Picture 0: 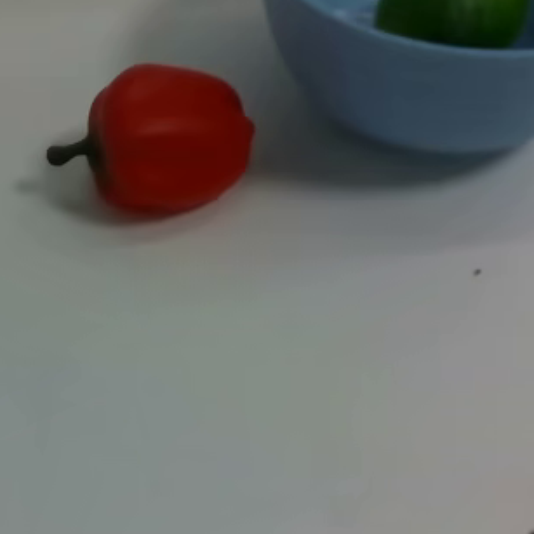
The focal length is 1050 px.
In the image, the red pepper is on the left.
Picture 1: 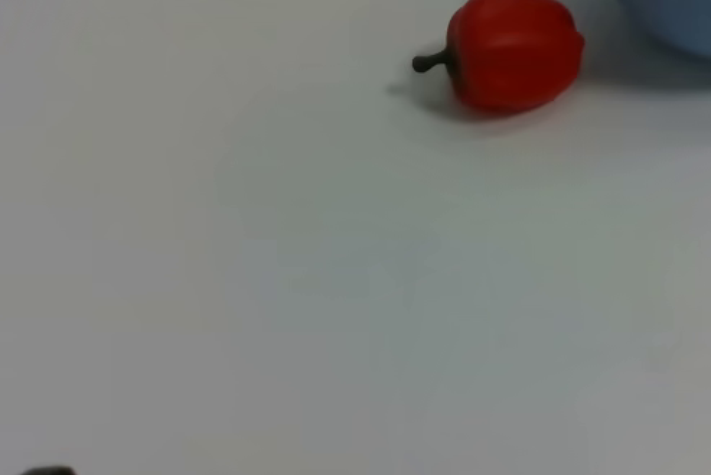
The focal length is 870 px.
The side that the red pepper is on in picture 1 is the right.
